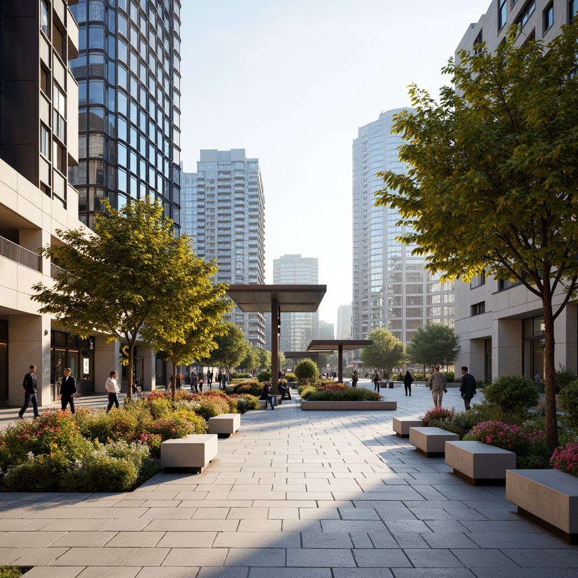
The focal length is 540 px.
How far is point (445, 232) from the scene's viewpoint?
33.7 feet

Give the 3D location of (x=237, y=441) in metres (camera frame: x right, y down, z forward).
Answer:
(-1.36, 4.07, 14.35)

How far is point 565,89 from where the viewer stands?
10.1 metres

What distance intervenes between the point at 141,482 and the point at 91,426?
276cm

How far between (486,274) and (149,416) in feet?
26.3

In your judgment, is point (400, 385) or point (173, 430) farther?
point (400, 385)

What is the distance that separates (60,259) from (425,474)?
1255 centimetres

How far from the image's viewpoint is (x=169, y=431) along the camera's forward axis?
453 inches

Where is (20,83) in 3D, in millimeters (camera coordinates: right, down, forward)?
(-13206, -10091, 26657)

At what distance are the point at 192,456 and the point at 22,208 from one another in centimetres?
1843

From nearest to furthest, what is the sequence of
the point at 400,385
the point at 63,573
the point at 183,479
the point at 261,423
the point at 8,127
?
the point at 63,573 → the point at 183,479 → the point at 261,423 → the point at 8,127 → the point at 400,385

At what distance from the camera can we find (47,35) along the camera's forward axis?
28759 mm

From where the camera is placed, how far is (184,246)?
18.3 meters

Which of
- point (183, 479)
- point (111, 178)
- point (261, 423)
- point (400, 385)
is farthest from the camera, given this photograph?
point (400, 385)

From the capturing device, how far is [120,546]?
588 centimetres

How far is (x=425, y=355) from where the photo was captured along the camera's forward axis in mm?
61035

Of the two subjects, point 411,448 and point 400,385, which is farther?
point 400,385

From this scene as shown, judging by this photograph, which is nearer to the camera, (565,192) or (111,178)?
(565,192)

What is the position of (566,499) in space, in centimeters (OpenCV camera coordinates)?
(311, 236, 605)

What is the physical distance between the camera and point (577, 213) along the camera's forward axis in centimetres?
943

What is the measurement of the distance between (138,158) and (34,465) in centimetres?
4358

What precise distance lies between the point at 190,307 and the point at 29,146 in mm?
15002

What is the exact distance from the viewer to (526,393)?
16.0 m
